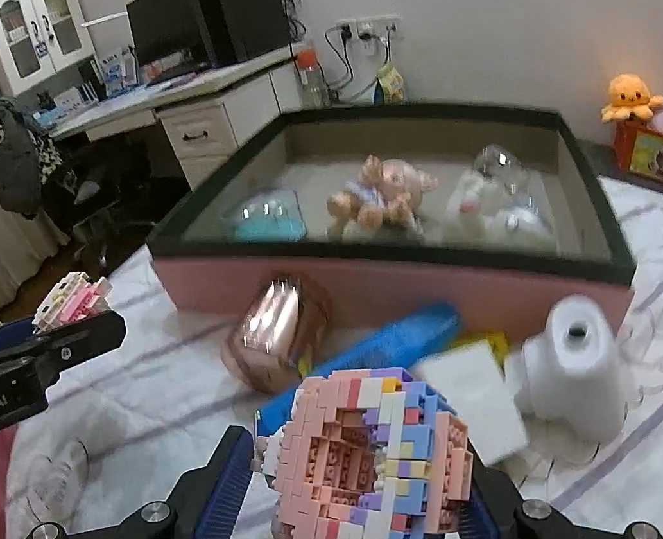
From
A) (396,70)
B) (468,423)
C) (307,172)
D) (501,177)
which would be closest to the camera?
(468,423)

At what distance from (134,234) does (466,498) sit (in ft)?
7.221

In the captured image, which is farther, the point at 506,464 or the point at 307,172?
the point at 307,172

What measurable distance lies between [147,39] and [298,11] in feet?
2.355

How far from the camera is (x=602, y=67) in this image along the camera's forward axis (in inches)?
36.23

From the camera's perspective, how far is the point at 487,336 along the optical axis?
191 millimetres

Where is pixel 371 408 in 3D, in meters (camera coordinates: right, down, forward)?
(0.010, 0.033, 0.091)

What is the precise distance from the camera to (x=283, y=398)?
169mm

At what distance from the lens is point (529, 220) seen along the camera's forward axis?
0.643 ft

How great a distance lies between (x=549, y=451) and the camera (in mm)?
143

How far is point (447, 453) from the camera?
0.260ft

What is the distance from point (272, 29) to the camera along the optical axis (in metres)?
1.235

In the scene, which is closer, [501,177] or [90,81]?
[501,177]

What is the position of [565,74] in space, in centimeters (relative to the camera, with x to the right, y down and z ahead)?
(73.5, -66.7, 100.9)

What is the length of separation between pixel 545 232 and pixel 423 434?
0.159 metres

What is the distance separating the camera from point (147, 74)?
175.8 cm

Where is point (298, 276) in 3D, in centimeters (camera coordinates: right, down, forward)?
(-1.8, 0.4, 21.1)

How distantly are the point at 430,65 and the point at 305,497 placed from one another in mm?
1431

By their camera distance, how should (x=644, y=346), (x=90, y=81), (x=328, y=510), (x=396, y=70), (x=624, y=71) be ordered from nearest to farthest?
(x=328, y=510)
(x=644, y=346)
(x=624, y=71)
(x=396, y=70)
(x=90, y=81)

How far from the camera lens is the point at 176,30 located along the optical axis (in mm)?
1370

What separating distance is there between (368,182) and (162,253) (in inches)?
5.62

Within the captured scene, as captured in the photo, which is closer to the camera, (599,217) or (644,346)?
(644,346)

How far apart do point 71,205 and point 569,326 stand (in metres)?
1.961
